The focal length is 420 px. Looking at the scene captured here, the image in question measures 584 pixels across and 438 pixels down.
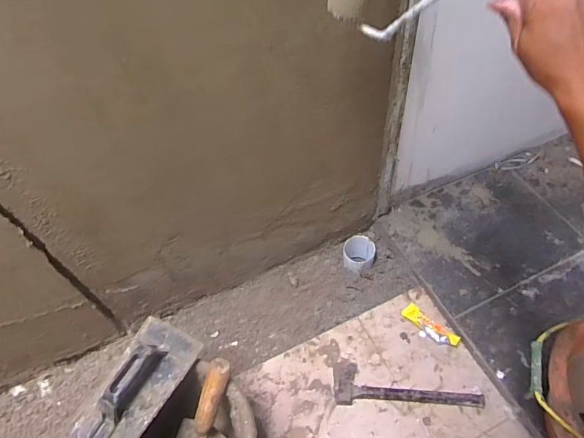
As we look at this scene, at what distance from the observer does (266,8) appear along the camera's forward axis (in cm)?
54.5

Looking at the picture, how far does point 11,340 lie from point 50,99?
51.4 centimetres

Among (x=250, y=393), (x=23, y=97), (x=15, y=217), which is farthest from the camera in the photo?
(x=250, y=393)

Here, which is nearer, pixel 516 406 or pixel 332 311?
pixel 516 406

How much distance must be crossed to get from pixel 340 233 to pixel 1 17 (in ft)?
2.49

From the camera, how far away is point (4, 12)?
1.454ft

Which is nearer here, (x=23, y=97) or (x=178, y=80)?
(x=23, y=97)

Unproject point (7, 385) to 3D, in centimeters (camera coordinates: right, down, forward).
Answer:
(-57.9, 34.0, 89.8)

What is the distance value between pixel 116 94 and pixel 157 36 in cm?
9.2

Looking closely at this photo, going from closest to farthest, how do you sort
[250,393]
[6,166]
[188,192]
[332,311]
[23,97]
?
[23,97], [6,166], [188,192], [250,393], [332,311]

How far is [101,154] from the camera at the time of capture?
0.61 metres

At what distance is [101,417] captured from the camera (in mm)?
615

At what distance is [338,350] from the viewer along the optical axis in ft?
2.80

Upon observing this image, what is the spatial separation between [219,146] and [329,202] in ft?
1.02

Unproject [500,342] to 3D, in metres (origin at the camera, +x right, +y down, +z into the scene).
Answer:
(0.414, 0.245, 0.823)

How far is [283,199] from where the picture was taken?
837 mm

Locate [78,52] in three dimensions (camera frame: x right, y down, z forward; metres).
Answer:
(-0.242, -0.189, 0.494)

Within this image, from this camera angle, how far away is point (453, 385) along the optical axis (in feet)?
2.62

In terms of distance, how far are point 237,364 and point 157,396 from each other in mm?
309

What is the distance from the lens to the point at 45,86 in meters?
0.51

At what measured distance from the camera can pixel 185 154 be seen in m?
0.67

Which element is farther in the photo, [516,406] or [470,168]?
[470,168]

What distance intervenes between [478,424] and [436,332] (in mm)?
178
